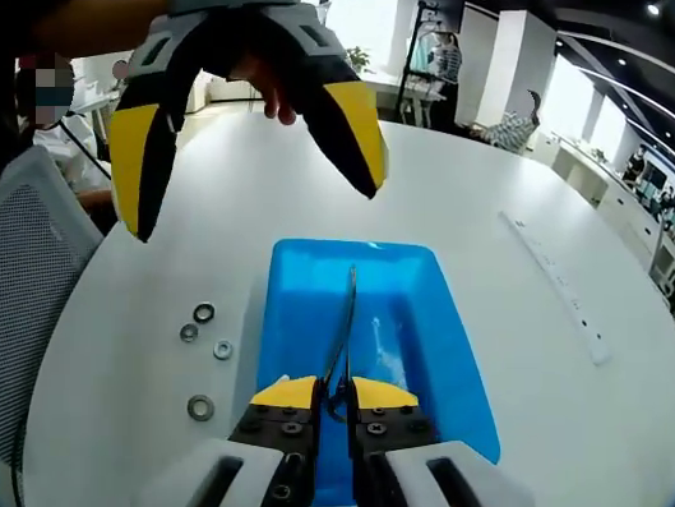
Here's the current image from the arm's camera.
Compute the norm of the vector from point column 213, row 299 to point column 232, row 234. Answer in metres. Measured in 3D, the distance from point column 213, row 299 to point column 232, row 234 is 0.087 metres.
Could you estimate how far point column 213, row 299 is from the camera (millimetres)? The range from the camera to point column 213, row 299 is 208 millimetres.
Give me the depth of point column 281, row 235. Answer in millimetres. The distance from the camera to point column 281, row 235 is 279 millimetres.
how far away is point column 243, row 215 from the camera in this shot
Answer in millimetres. The estimated depth of point column 243, row 215 from the camera is 297 millimetres.
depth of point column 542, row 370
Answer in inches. Measured from the camera, point column 542, row 370 is 7.2 inches away.
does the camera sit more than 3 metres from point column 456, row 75 No.
